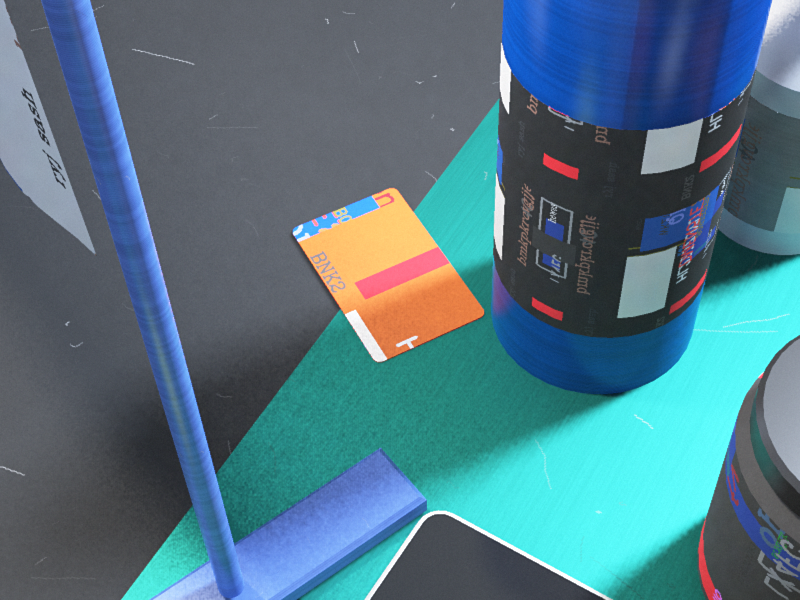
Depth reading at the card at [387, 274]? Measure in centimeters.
That's 61.0 cm.

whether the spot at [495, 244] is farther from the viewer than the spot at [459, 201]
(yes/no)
No.

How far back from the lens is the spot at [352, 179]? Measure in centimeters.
Roughly 64.9 cm from the viewpoint.

